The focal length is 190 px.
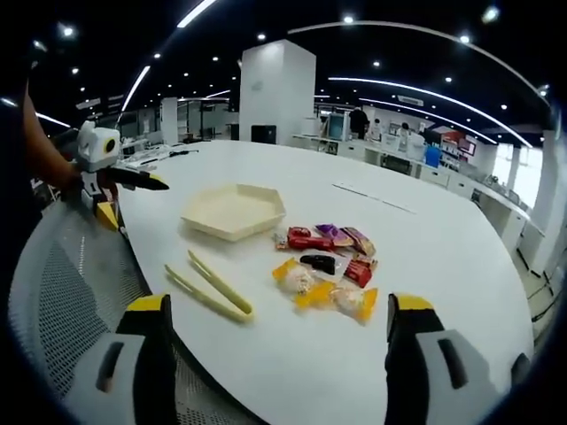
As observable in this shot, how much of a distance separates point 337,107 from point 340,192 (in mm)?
6238

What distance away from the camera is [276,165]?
81.6cm

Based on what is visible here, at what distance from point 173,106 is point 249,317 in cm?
687.2

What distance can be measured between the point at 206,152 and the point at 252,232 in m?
1.003

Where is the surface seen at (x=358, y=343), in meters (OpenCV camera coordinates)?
(0.085, 0.140, 0.155)

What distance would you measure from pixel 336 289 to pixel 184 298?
192 millimetres

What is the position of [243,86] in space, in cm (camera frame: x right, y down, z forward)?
(-70.2, -245.7, 290.6)

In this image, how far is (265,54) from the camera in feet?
7.792

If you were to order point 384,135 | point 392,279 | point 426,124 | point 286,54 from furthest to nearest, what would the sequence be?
point 426,124 → point 286,54 → point 384,135 → point 392,279

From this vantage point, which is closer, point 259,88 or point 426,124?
point 259,88

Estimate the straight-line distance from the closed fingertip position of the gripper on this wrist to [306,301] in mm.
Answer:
89

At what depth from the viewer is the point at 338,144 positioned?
234.2cm

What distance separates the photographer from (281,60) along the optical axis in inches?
90.18

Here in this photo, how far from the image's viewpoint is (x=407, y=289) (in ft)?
0.713

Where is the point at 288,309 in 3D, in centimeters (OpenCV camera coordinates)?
(1.0, 11.2, 20.1)

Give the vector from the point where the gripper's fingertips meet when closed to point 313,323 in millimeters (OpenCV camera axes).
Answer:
(26, 67, 55)

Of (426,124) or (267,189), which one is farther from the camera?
(426,124)

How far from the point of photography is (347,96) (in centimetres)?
510.8

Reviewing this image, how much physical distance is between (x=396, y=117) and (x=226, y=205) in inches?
281.11

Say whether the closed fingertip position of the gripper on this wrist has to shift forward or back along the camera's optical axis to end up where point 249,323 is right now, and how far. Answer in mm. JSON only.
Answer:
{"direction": "forward", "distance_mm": 52}

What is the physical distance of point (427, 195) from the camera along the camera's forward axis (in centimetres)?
62.5

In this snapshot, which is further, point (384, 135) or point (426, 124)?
point (426, 124)

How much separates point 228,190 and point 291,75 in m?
3.098

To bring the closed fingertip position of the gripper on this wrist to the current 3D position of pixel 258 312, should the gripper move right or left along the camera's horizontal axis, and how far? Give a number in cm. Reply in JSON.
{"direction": "left", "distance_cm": 3.6}

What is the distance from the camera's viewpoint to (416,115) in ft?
15.132

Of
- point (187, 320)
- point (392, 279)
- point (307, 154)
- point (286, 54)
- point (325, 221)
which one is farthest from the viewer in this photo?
point (286, 54)

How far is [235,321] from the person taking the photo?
17.9 cm
